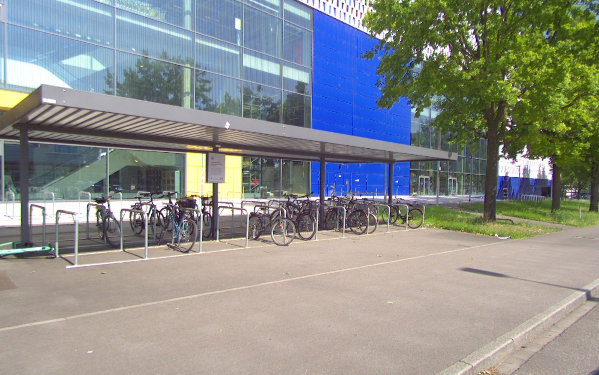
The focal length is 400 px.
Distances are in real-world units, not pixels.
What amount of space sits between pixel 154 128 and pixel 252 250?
3.22 meters

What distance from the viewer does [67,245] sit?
8.06 metres

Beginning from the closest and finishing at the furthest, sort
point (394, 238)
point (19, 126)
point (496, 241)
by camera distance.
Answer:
point (19, 126), point (394, 238), point (496, 241)

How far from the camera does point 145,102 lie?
6.06 metres

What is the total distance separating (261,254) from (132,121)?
3466 millimetres

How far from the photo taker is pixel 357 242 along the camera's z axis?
10394mm

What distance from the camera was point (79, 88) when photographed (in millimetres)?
5297

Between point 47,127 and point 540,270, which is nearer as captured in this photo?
point 47,127

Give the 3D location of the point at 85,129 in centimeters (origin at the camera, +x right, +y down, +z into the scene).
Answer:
(-424, -110, 752)

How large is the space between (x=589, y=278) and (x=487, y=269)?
1.60m

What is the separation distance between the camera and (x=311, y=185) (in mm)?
33141

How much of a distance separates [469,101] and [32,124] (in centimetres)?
1571

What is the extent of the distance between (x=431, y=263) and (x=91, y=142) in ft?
28.5

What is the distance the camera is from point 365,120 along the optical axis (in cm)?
3876

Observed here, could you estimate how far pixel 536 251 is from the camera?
10.6 meters

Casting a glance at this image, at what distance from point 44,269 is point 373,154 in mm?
10508

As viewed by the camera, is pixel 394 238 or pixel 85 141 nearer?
pixel 85 141

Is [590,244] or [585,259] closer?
[585,259]

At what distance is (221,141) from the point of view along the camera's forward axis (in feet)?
32.2

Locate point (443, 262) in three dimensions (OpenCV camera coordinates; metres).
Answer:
(2.91, 1.46, 8.33)

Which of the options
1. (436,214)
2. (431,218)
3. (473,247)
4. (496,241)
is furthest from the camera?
(436,214)

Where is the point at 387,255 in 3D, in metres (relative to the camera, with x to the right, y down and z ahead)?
(1.87, 1.41, 8.74)

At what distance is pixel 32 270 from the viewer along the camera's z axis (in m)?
5.68
